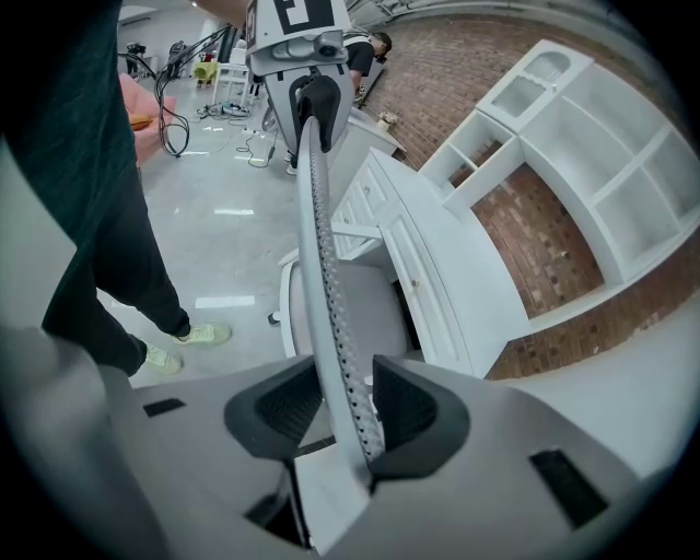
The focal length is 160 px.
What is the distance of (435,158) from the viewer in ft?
2.467

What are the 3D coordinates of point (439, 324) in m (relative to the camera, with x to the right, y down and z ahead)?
(0.245, 0.141, 0.418)

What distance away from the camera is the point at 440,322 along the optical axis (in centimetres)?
41.6

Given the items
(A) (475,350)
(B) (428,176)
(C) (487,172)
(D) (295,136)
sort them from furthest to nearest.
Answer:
1. (B) (428,176)
2. (C) (487,172)
3. (A) (475,350)
4. (D) (295,136)

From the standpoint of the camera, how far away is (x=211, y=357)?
58.4 centimetres

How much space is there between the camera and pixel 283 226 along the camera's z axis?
3.625ft

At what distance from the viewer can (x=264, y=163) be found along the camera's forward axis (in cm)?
131.9

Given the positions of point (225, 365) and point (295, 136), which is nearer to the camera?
point (295, 136)

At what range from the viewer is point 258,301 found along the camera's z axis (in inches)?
31.78

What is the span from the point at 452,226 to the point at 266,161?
1.752 m

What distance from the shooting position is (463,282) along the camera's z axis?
46.6cm

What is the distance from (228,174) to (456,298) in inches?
68.89

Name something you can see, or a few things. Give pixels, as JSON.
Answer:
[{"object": "backrest", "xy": [317, 253]}]

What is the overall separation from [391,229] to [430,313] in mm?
328

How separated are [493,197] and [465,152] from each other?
12.31 inches

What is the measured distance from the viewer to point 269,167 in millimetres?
1327

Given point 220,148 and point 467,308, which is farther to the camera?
point 220,148

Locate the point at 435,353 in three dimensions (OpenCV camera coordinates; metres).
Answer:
(0.244, 0.231, 0.419)
